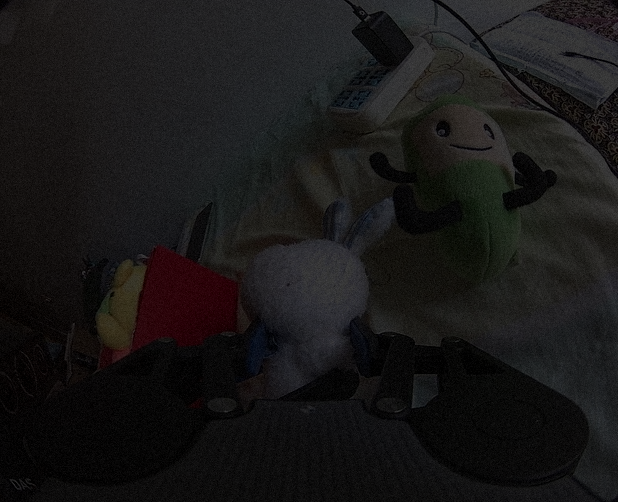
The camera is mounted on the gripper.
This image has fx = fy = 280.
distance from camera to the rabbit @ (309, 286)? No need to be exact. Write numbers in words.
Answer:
Twelve centimetres.
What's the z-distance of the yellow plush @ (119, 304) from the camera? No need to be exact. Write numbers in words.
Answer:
Twenty-six centimetres.
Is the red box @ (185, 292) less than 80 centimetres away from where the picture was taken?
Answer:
Yep.
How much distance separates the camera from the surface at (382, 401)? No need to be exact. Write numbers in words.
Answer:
Six centimetres.
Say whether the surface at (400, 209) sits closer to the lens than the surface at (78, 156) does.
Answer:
Yep.
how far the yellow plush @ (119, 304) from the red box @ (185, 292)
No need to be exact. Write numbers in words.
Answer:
Eight centimetres.
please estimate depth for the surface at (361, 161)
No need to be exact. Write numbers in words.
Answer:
Thirty-one centimetres.
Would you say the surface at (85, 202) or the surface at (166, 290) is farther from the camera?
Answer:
The surface at (85, 202).
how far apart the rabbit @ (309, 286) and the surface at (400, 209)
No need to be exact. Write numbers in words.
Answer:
Six centimetres.
